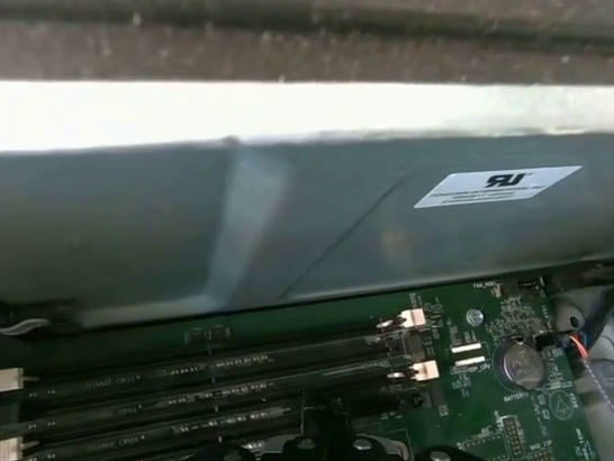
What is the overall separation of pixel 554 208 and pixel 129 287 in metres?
0.12

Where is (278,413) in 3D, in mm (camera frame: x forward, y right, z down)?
(165, -11, 69)

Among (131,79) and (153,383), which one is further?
(153,383)

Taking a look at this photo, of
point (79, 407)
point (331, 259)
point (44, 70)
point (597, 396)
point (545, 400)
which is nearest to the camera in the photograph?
point (44, 70)

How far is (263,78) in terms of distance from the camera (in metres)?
0.04

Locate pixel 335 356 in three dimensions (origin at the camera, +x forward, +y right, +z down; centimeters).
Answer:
(17.8, 1.1, 5.1)

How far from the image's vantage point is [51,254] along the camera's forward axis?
0.10m

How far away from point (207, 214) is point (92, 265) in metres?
0.04

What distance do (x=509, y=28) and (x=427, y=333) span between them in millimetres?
169

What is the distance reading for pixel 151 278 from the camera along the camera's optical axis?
130 millimetres

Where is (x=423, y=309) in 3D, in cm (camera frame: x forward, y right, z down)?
(19.8, 5.2, 3.5)

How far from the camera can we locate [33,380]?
14.6cm

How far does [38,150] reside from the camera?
0.03 m

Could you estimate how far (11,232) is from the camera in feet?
0.27

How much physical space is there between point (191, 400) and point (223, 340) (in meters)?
0.02

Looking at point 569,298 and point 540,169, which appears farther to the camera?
point 569,298

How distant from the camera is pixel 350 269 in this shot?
143 millimetres

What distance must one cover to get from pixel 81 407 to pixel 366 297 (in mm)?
114

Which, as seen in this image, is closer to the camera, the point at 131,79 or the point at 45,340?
the point at 131,79

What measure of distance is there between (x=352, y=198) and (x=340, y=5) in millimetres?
47

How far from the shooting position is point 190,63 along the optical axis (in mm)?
34

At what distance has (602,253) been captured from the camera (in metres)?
0.21

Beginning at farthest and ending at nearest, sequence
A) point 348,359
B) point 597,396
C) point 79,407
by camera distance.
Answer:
point 597,396 → point 348,359 → point 79,407
